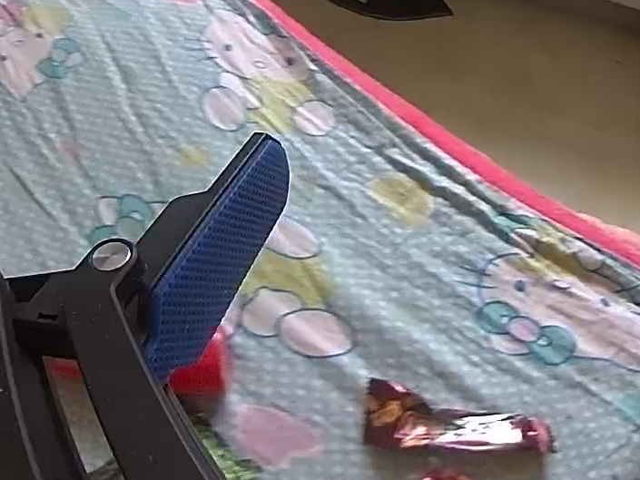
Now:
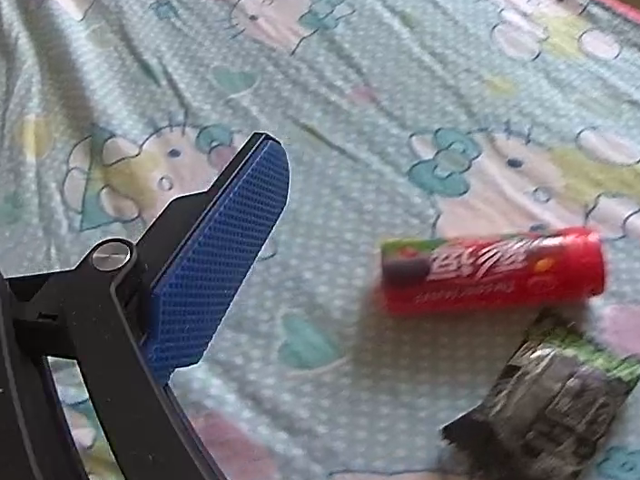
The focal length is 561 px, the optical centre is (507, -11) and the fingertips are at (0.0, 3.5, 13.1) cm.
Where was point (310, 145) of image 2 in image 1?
[18, 195]
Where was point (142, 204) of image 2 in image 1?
out of view
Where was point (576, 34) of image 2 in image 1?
[291, 105]
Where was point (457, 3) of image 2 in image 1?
[179, 61]
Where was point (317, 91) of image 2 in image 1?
[34, 141]
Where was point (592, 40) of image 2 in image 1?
[307, 112]
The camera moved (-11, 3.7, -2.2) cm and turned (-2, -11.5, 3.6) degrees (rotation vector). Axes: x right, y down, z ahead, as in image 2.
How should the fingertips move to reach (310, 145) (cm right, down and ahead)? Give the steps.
Match in image 1: (18, 195)
Lens distortion: too large to triangulate
Estimated depth ≈ 27.4 cm
Right of the camera ≈ -10.3 cm
Down from the camera ≈ 8.2 cm
From the fingertips = (right, down, depth) - fingertips = (-10.3, 8.2, 27.4) - (0.0, 3.5, 13.1) = (-10.3, 4.7, 14.3) cm
If I closed now, would that point be between the fingertips? no
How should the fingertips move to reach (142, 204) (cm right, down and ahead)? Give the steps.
Match in image 1: out of view, so can't triangulate
Estimated depth ≈ 22.0 cm
Right of the camera ≈ -18.2 cm
Down from the camera ≈ 10.7 cm
From the fingertips = (right, down, depth) - fingertips = (-18.2, 10.7, 22.0) - (0.0, 3.5, 13.1) = (-18.2, 7.2, 8.9) cm
If I closed now, would that point be between the fingertips? no
